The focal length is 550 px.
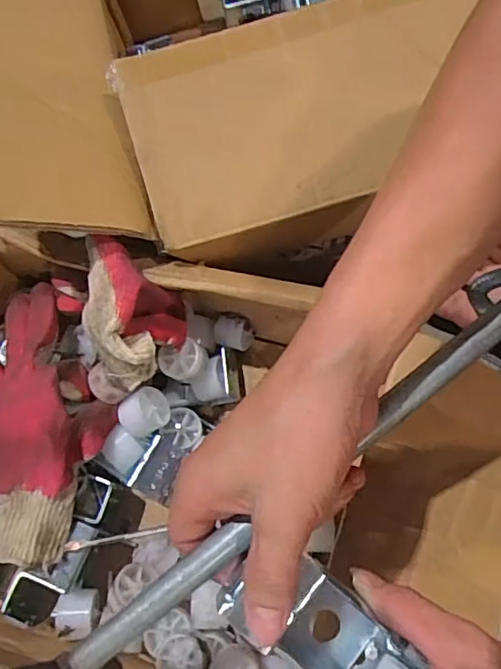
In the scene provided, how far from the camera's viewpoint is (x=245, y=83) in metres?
0.40

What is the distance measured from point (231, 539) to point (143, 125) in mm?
283

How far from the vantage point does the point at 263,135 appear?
396 millimetres

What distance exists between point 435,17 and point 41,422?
1.298 ft

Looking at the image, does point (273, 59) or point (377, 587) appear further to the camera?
point (273, 59)

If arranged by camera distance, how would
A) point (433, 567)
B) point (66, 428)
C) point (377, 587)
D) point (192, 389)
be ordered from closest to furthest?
point (377, 587) < point (433, 567) < point (66, 428) < point (192, 389)

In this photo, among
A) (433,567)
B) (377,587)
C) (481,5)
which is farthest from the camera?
(433,567)

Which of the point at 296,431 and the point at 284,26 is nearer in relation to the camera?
the point at 296,431

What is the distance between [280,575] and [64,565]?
23.0 centimetres

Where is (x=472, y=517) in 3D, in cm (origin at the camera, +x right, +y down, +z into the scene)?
(15.1, 12.5, 38.3)

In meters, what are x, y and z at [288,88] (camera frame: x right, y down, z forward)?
(0.027, -0.175, 0.396)

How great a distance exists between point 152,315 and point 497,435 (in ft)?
0.89

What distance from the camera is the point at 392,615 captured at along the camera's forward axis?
0.27 metres

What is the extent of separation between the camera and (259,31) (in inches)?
15.49

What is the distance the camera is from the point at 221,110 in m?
0.39

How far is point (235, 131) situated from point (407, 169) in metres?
0.20

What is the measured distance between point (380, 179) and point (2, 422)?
0.32 m

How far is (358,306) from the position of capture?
8.95 inches

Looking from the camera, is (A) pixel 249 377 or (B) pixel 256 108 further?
(A) pixel 249 377

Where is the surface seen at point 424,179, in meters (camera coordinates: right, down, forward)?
(0.069, -0.062, 0.222)

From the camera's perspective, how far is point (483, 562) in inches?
14.94

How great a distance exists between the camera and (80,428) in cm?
41.4

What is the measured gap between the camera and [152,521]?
0.45 meters
